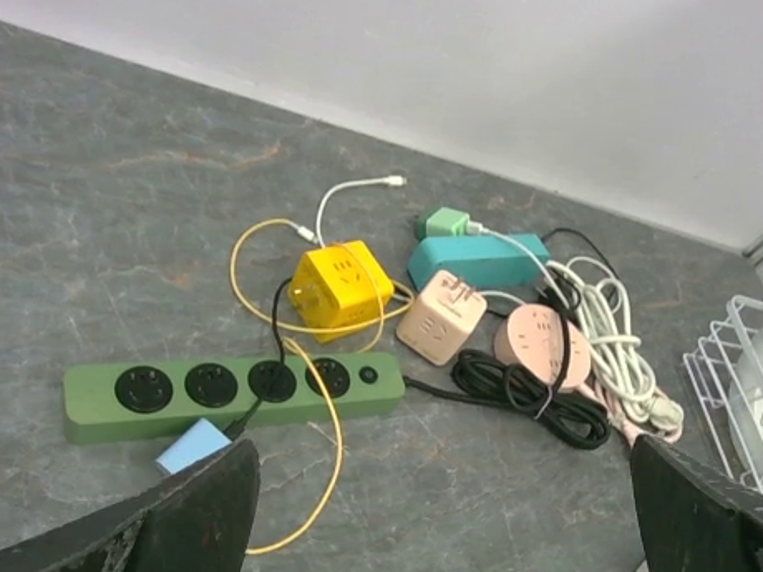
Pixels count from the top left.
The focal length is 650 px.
**Where should a text box go to avoid covering the green power strip at (160, 393), right or left?**
right

**Suppose another picture is butted against this photo's right edge. Is the green power strip at (160, 393) nearer that shared border than the opposite edge?**
no

**On a round trip from its current spot to the yellow plug at (332, 290) and back, does the gripper's return leg head left in the camera view?**
no

